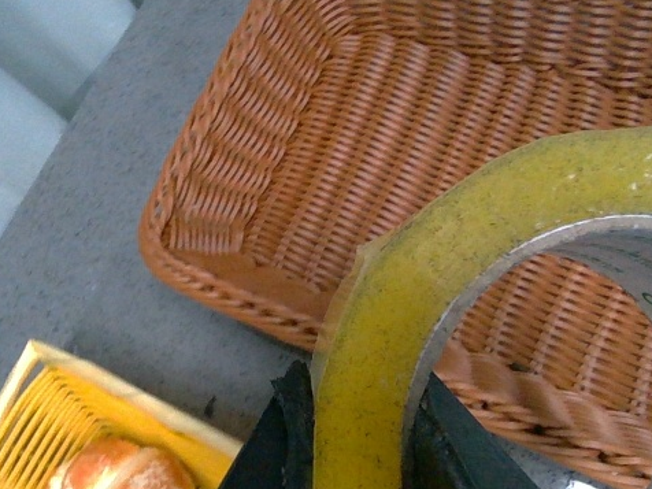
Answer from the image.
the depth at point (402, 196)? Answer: 323 mm
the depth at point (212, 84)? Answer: 315 mm
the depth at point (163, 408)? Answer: 252 mm
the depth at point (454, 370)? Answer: 240 mm
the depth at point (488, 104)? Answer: 331 mm
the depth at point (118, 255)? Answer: 369 mm
